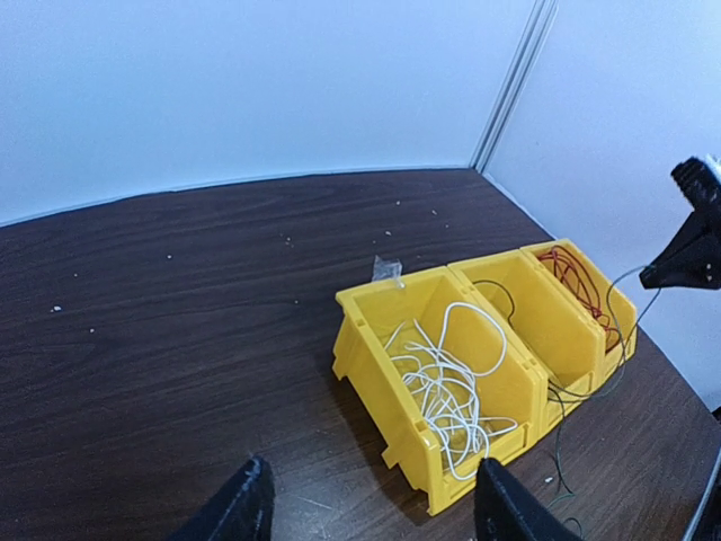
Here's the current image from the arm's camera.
Looking at this photo, what's the depth of the bins at (x=372, y=351)? Tell me briefly.
Estimated at 26.4cm.
For this image, is the camera closer to the spot at pixel (x=268, y=142) or not, when compared with the spot at pixel (x=97, y=391)? (yes/no)
no
From where this photo was taken, how far away is the spot at pixel (x=380, y=273)? Answer in a sentence.
The spot at pixel (x=380, y=273) sits about 32.0cm away.
Guess how far the spot at pixel (x=586, y=34) is from the lens. Answer in a sentence.
I'd estimate 51.5cm.
